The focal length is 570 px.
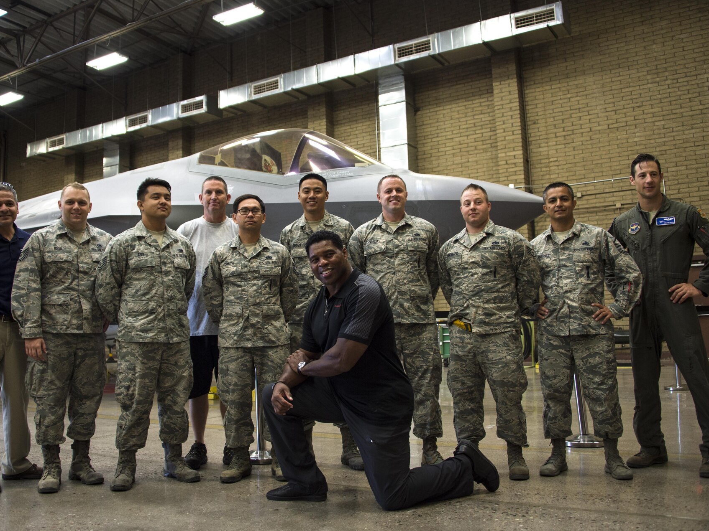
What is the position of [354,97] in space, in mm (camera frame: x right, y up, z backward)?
(5, 4530, -15351)

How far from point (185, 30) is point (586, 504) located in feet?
56.2

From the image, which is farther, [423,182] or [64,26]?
[64,26]

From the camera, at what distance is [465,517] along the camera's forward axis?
8.72 feet

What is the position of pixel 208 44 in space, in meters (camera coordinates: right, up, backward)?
(-4.57, 6.95, -17.68)

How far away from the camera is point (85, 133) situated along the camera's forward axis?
1841cm

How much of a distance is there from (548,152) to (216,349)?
441 inches

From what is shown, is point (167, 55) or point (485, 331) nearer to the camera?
point (485, 331)

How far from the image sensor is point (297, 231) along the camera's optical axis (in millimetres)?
4243

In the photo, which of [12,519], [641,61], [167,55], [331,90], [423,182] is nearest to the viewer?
[12,519]

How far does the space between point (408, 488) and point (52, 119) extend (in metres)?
22.6

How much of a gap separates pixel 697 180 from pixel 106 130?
1645cm

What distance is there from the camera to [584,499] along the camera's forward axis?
2.93 m

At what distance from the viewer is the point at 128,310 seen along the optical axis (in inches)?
135

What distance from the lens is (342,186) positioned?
6026 millimetres

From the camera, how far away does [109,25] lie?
1615cm

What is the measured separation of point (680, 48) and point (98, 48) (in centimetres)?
1602

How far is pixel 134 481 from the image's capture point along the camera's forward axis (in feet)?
11.2

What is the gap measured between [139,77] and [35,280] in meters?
17.8

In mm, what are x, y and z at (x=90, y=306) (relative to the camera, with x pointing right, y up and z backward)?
(-1679, -258, -3570)

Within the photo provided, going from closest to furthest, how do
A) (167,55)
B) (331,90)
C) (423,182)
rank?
(423,182), (331,90), (167,55)

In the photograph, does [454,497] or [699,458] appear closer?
[454,497]

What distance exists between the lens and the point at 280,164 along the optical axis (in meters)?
6.31
